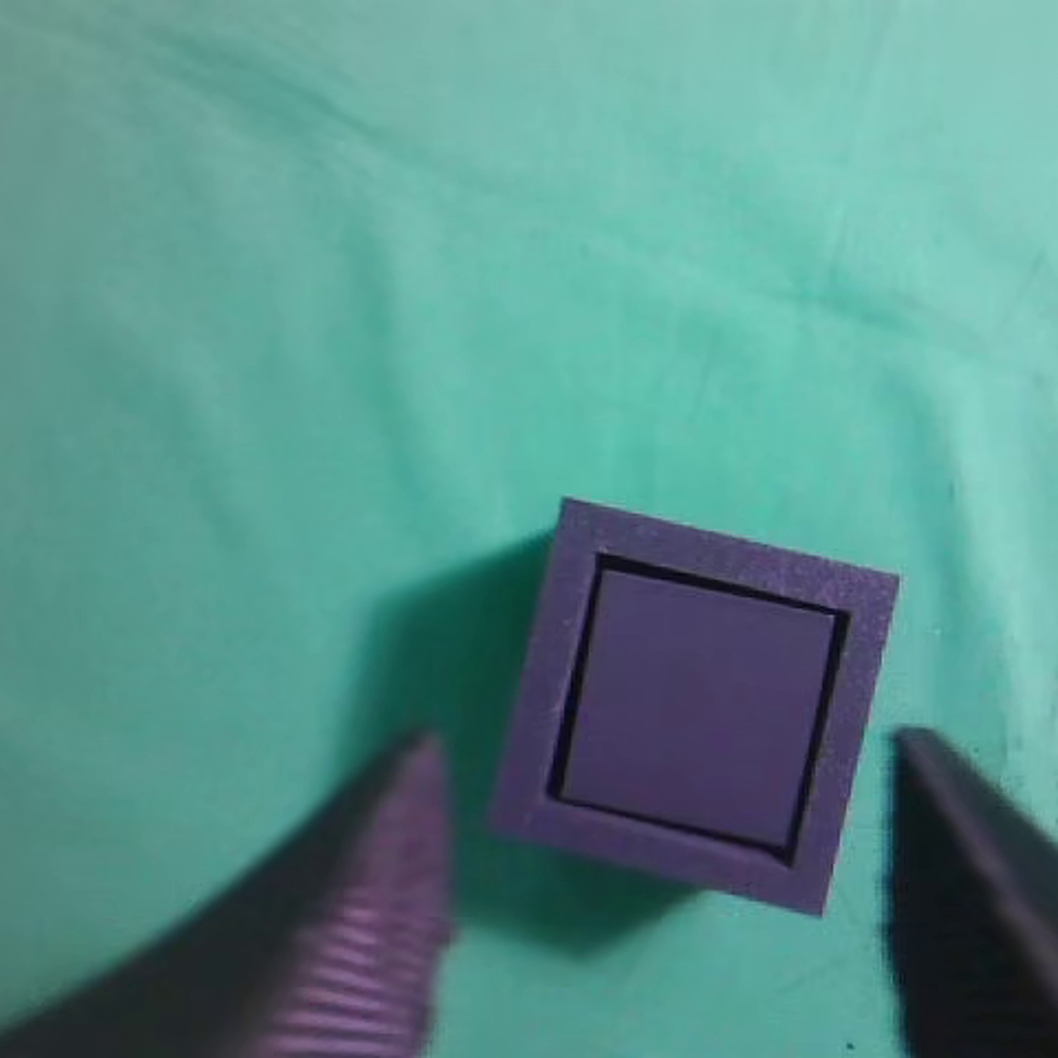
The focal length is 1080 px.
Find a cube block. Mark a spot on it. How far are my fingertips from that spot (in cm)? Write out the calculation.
Where the fingertips would meet: at (655, 716), depth ≈ 12.1 cm
Cube block: at (697, 702), depth ≈ 24.5 cm
Ahead = object depth − fingertip depth = 24.5 − 12.1 = 12.4 cm
Right of the fingertips ≈ 0.8 cm
Down from the fingertips ≈ 2.3 cm
Distance = √(ahead² + right² + down²) = √(12.4² + 0.8² + 2.3²) = 12.6 cm
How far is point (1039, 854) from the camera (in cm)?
8.9
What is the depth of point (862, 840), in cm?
31.8
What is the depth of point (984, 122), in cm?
32.0
